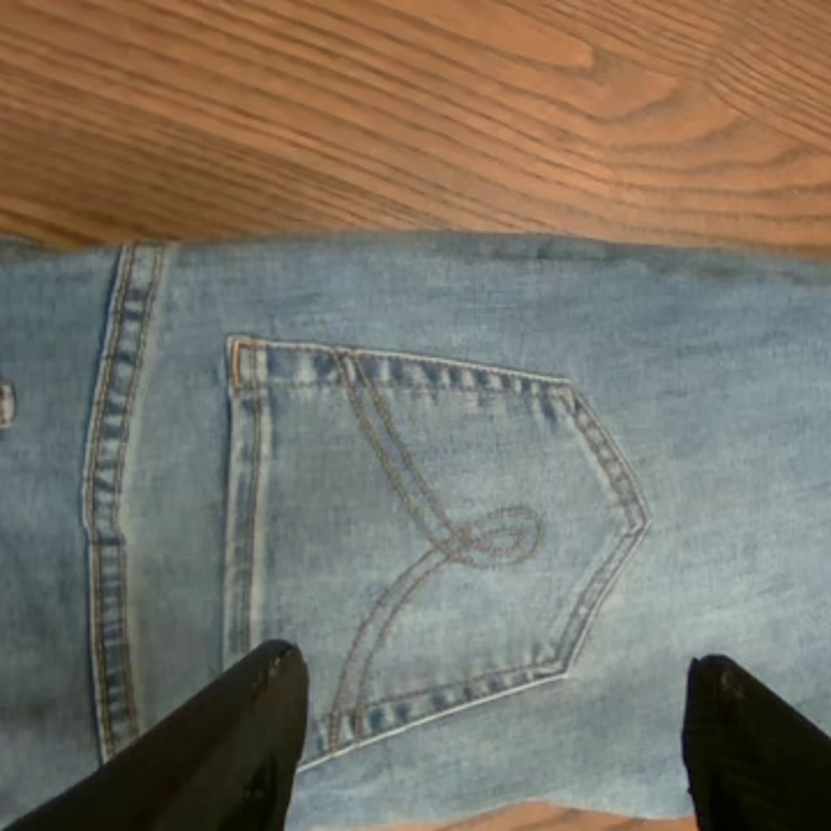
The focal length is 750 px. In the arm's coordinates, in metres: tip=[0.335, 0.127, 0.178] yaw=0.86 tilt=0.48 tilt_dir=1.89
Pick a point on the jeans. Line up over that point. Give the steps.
Jeans: at (527, 465)
Going straight down, the gripper lands at: (375, 495)
Error right in the picture ~ 0.057 m
Error up in the picture ~ 0.008 m
Picture right, in the arm's axes = (cos(yaw), sin(yaw)) = (cos(0.86), sin(0.86)) = (0.652, 0.758)
Picture up, in the arm's axes = (-sin(yaw), cos(yaw)) = (-0.758, 0.652)
Move = error right * picture right + error up * picture up = 0.057 * (0.652, 0.758) + 0.008 * (-0.758, 0.652) = (0.031, 0.048) m
Goal = tip + move = (0.335, 0.127) + (0.031, 0.048) = (0.366, 0.175) m
Distance to move = sqrt(0.031**2 + 0.048**2) = 0.057 m
Lined up already (within 0.02 m)? 0.057 >= 0.02, so no
